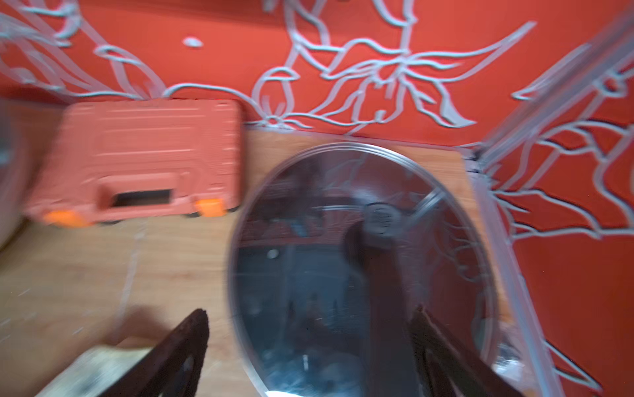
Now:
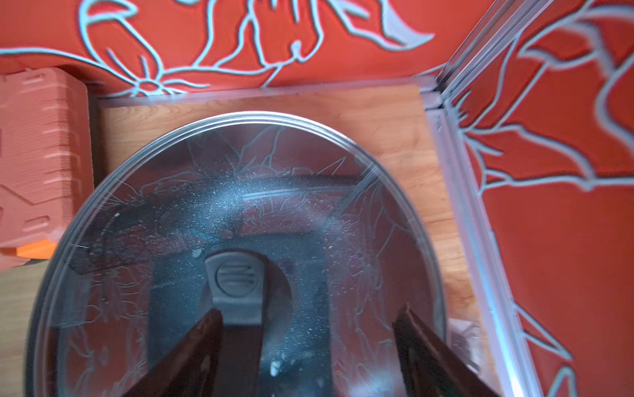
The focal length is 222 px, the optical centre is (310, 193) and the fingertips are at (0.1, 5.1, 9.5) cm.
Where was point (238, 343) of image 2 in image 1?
[386, 262]
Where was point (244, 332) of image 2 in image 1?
[390, 255]
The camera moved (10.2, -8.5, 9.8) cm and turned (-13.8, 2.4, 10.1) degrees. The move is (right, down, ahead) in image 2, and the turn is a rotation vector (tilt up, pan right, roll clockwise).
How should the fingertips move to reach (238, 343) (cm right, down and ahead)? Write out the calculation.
Match in image 1: (386, 262)
Lens distortion: small
Without the rotation = (386, 262) rotated by (13.8, -2.4, -10.1) degrees = (379, 193)
Parallax in y = 193 - 343 = -150 px
Pixels from centre = 193 - 193 = 0 px
Depth = (focal length · move down - pixels from centre · move ahead) / parallax = (222 · (-8.5) - 0 · 9.8) / (-150) = (-1887 - 0) / (-150) = -1887 / (-150) = 12.6 cm
Right of the camera ≈ -4.1 cm
Down from the camera ≈ 8.0 cm
From the fingertips = (right, down, depth) - fingertips = (-4.1, 8.0, 12.6) - (0.1, 5.1, 9.5) = (-4.2, 2.9, 3.1) cm
Between the fingers? no
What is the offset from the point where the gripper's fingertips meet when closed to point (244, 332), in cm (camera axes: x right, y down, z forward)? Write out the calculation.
Match in image 1: (390, 255)
Lens distortion: small
Without the rotation = (390, 255) rotated by (13.8, -2.4, -10.1) degrees = (382, 186)
Parallax in y = 186 - 332 = -146 px
Pixels from centre = 186 - 193 = -7 px
Depth = (focal length · move down - pixels from centre · move ahead) / parallax = (222 · (-8.5) - (-7) · 9.8) / (-146) = (-1887 - (-68.6)) / (-146) = -1818.4 / (-146) = 12.5 cm
Right of the camera ≈ -3.7 cm
Down from the camera ≈ 7.3 cm
From the fingertips = (right, down, depth) - fingertips = (-3.7, 7.3, 12.5) - (0.1, 5.1, 9.5) = (-3.8, 2.2, 3.0) cm
Between the fingers? no
